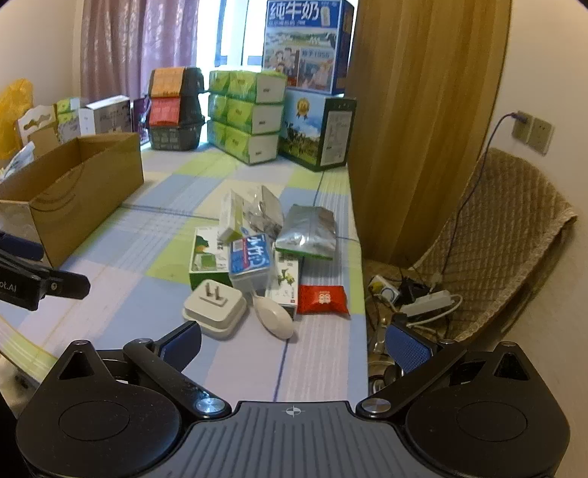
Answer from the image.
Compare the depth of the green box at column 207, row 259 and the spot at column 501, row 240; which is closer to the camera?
the green box
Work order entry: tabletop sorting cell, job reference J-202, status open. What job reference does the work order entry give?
J-202
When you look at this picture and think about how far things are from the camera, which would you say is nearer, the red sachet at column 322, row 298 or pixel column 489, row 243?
the red sachet at column 322, row 298
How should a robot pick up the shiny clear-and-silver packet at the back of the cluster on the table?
Grip it gently by an edge and lift slowly, so the packet isn't crushed or torn and its neighbours aren't knocked over.
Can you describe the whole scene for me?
A table with a pastel checked cloth holds a cluster of small boxes and packets near its middle, with an open cardboard box on the left and stacked cartons at the back. A woven chair with cables and small devices on it stands to the right, near a wooden panel and a wall outlet. Black gripper parts fill the bottom of the view, and part of another robot arm reaches in from the left.
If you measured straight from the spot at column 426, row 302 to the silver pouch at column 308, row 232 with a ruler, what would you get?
0.493 metres
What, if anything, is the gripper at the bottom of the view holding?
The gripper isn't holding anything.
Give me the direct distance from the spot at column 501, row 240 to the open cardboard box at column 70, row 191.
0.919 metres
